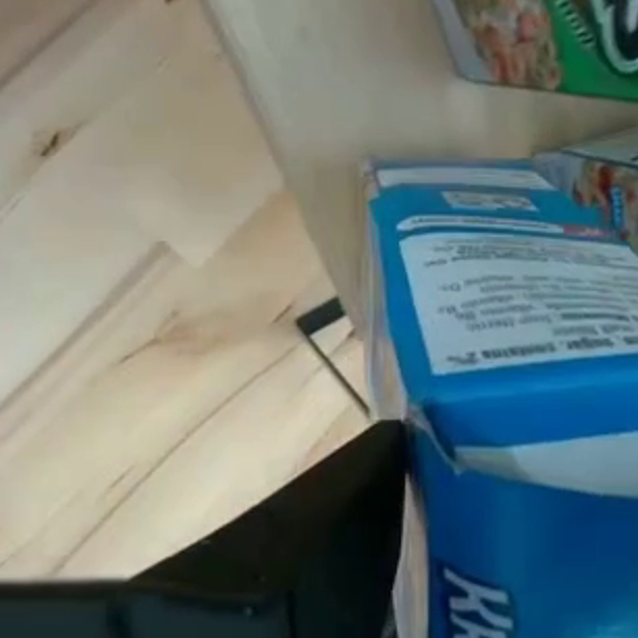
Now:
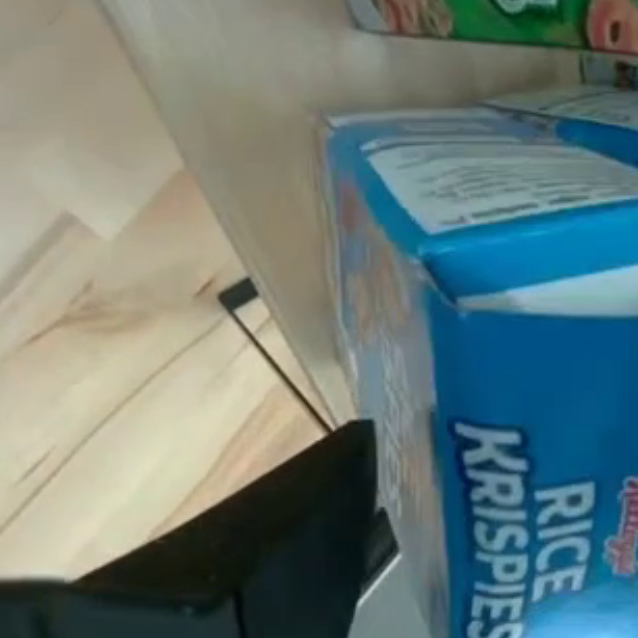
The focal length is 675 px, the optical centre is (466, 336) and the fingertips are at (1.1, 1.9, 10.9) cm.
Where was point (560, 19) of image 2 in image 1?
out of view
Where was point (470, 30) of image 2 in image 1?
[580, 85]
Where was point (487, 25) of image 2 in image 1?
[598, 82]
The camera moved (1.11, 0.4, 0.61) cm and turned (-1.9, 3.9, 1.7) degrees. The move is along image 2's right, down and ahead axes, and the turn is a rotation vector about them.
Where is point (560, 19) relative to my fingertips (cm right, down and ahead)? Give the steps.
Match in image 1: out of view, so can't triangulate
Estimated depth ≈ 11.0 cm
Right of the camera = (x - centre x) · depth / focal length = (560 - 466) · 11.0 / 675 = 1.5 cm
Down from the camera = (y - centre y) · depth / focal length = (19 - 336) · 11.0 / 675 = -5.2 cm
From the fingertips = (right, down, depth) - fingertips = (1.5, -5.2, 11.0) - (1.1, 1.9, 10.9) = (0.4, -7.1, 0.1) cm
Would closing now pinch that exact spot? no
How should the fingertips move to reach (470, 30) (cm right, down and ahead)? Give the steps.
Match in image 1: (580, 85)
Lens distortion: small
With the camera's turn undone = (580, 85) rotated by (1.9, -3.9, -1.7) degrees = (527, 59)
Disparity in x = 527 - 470 = 57 px
Pixels from centre = 527 - 466 = 61 px
Depth = (focal length · move right - pixels from centre · move ahead) / disparity = (675 · 1.11 - 61 · 0.61) / 57 = (749.25 - 37.21) / 57 = 712.04 / 57 = 12.5 cm
Right of the camera = (x - centre x) · depth / focal length = (470 - 466) · 12.5 / 675 = 0.1 cm
Down from the camera = (y - centre y) · depth / focal length = (30 - 336) · 12.5 / 675 = -5.7 cm
From the fingertips = (right, down, depth) - fingertips = (0.1, -5.7, 12.5) - (1.1, 1.9, 10.9) = (-1.0, -7.6, 1.6) cm
Would closing now pinch that exact spot? no
